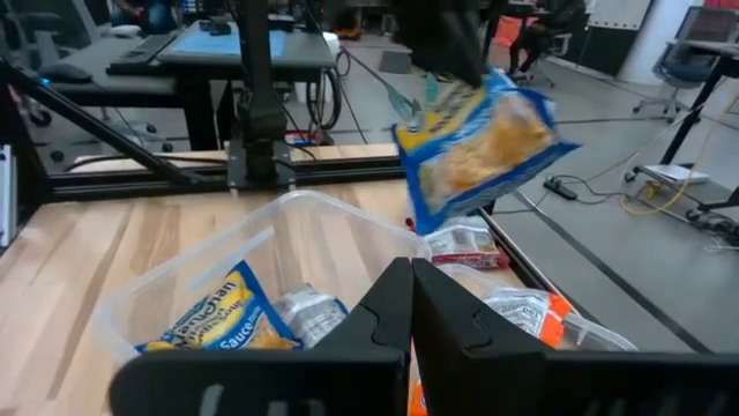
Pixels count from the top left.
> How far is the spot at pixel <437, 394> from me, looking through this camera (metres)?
0.074 metres
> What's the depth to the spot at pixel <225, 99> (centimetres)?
116.4 centimetres
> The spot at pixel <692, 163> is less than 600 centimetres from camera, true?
yes
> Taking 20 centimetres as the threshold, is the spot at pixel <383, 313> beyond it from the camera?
no
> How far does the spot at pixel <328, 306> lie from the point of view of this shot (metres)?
0.403 metres
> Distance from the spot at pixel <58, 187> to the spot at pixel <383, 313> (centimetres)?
80.7 centimetres
